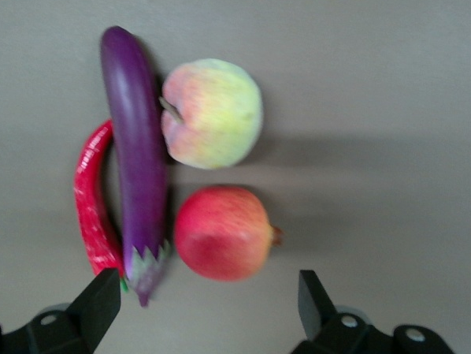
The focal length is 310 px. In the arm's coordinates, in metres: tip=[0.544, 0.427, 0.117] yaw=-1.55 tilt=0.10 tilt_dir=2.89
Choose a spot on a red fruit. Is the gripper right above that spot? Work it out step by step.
Red fruit: pixel (224, 232)
Where the gripper would land: (218, 232)
Gap right in the image ≈ 0.004 m
Gap up in the image ≈ 0.000 m
Image right, in the arm's axes = (cos(yaw), sin(yaw)) = (cos(-1.55), sin(-1.55)) = (0.021, -1.000)
Image up, in the arm's axes = (-sin(yaw), cos(yaw)) = (1.000, 0.021)
Move = gap right * image right + gap up * image up = 0.004 * (0.021, -1.000) + 0.000 * (1.000, 0.021) = (0.000, -0.004) m
Target = tip + move = (0.544, 0.427) + (0.000, -0.004) = (0.544, 0.423) m
Distance to move = sqrt(0.000^2 + (-0.004)^2) = 0.004 m
Lined up (within 0.02 m)? 0.004 < 0.02, so yes
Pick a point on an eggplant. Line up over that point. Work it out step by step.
Eggplant: pixel (135, 157)
Where the gripper would land: (218, 232)
Gap right in the image ≈ -0.064 m
Gap up in the image ≈ 0.050 m
Image right, in the arm's axes = (cos(yaw), sin(yaw)) = (cos(-1.55), sin(-1.55)) = (0.021, -1.000)
Image up, in the arm's axes = (-sin(yaw), cos(yaw)) = (1.000, 0.021)
Move = gap right * image right + gap up * image up = -0.064 * (0.021, -1.000) + 0.050 * (1.000, 0.021) = (0.049, 0.065) m
Target = tip + move = (0.544, 0.427) + (0.049, 0.065) = (0.593, 0.492) m
Distance to move = sqrt(0.049^2 + 0.065^2) = 0.081 m
Already lined up (within 0.02 m)? 0.081 >= 0.02, so no
